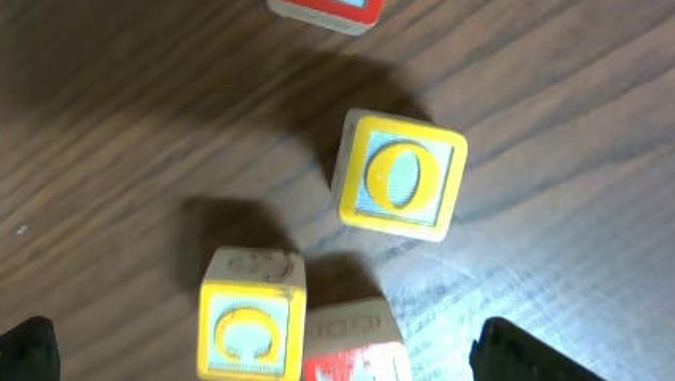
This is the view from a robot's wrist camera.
Before approaching the yellow cube at (401, 162), the arm must first move 3.7 cm to the right and 1.4 cm up.
The remaining forward travel before the fingers are even with the yellow cube at (401, 162) is 5.0 cm.
